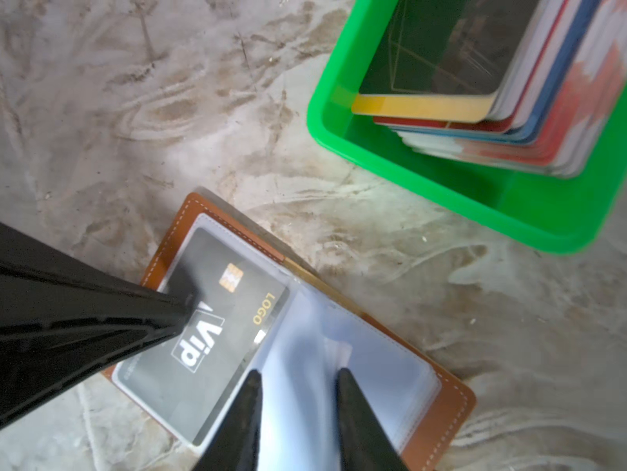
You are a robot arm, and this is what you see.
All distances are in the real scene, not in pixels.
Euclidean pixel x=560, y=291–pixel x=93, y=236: 232 mm
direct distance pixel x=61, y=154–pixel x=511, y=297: 242 mm
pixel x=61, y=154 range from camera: 142 mm
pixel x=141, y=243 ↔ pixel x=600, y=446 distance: 229 mm
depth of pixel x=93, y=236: 140 mm
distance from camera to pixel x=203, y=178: 135 mm
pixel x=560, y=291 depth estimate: 121 mm
